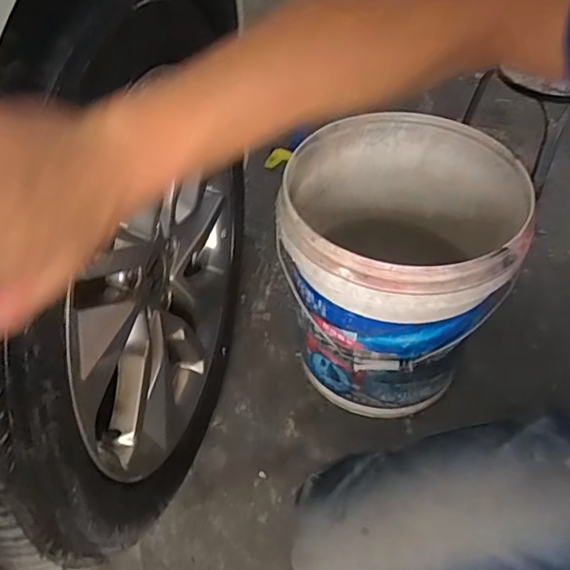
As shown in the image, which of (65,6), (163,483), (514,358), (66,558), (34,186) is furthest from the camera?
(514,358)

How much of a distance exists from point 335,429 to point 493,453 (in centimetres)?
34.7

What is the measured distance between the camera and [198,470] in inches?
30.55

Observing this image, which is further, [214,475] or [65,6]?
[214,475]

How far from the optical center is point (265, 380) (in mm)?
897

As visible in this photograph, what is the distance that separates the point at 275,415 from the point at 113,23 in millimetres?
588

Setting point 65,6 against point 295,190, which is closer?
point 65,6

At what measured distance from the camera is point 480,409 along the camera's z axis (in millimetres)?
831

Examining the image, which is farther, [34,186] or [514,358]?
[514,358]

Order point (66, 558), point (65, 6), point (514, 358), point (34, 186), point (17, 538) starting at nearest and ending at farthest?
point (34, 186) < point (17, 538) < point (66, 558) < point (65, 6) < point (514, 358)

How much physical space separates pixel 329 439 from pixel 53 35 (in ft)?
2.064

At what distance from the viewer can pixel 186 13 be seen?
1.849 ft

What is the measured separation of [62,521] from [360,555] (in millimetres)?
258

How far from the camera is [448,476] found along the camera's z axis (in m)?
0.489

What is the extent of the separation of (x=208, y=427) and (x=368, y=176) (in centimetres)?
44.5

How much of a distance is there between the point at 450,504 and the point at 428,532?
0.031 meters

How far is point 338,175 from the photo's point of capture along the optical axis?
785 millimetres

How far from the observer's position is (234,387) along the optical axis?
878mm

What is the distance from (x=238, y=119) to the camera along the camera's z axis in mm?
291

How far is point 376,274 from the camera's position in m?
0.568

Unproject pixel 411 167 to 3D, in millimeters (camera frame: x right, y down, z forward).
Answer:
(185, -172, 779)

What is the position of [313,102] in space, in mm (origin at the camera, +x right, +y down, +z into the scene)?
(15, -99, 291)

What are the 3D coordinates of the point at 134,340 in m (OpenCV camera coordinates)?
(-0.163, 0.059, 0.578)
